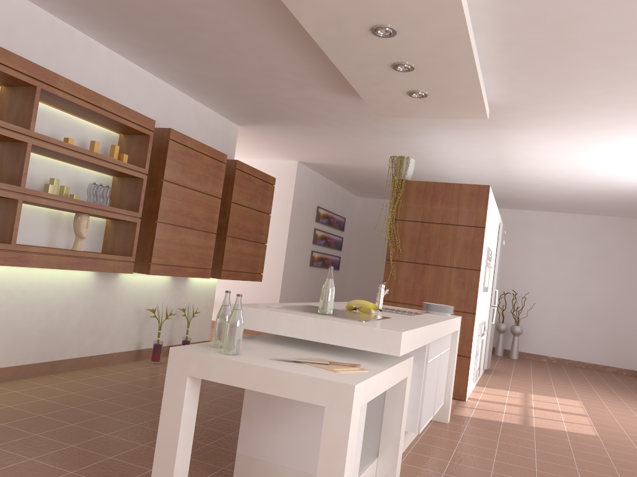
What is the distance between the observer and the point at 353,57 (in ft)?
11.3

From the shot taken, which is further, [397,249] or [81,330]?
[397,249]

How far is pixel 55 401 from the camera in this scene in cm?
339

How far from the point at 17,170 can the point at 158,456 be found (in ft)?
6.81

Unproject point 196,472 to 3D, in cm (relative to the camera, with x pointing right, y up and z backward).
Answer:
(-57, -109, -257)

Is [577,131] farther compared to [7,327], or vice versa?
[577,131]

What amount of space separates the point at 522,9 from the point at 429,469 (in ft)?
8.26

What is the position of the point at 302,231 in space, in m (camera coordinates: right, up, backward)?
(-0.23, 0.10, -8.16)

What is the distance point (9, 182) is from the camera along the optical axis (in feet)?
10.7

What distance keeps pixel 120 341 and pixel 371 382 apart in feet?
10.9

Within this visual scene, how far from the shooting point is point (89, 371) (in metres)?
4.30

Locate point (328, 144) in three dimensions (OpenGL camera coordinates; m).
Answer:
(0.11, 1.11, -6.49)

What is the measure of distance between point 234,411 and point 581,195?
599 centimetres

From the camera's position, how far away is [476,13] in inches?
118

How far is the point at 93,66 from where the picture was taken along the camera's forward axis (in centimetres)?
413

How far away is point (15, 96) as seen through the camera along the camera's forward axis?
3.32 m

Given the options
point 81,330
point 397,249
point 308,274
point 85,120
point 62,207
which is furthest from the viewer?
point 308,274

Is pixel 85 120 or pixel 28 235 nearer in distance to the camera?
pixel 28 235

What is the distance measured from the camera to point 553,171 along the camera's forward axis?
637cm

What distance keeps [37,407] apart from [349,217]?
7.41 metres

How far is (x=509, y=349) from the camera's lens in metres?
9.32

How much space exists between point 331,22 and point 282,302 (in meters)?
5.19

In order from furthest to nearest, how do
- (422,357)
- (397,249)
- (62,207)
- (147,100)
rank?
(397,249) > (147,100) > (62,207) > (422,357)
